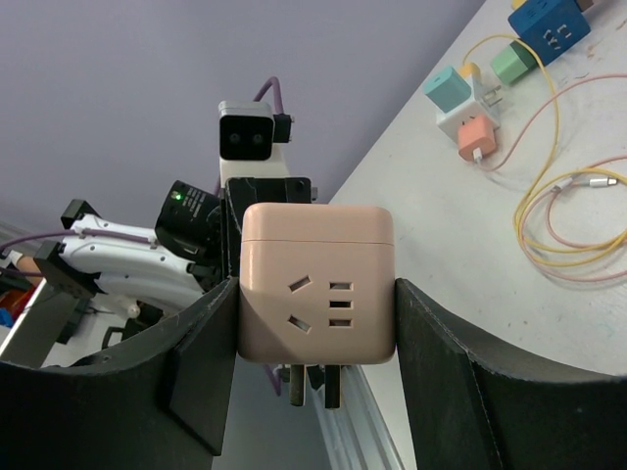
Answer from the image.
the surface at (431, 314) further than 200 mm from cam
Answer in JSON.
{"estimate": false}
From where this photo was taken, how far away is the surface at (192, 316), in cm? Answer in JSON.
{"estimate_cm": 10.3}
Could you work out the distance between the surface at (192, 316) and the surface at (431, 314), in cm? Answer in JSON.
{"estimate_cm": 6.4}
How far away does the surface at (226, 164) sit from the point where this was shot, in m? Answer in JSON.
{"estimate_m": 0.311}
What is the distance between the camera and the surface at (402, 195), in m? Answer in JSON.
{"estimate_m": 0.600}
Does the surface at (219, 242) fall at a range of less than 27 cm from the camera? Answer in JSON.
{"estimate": false}
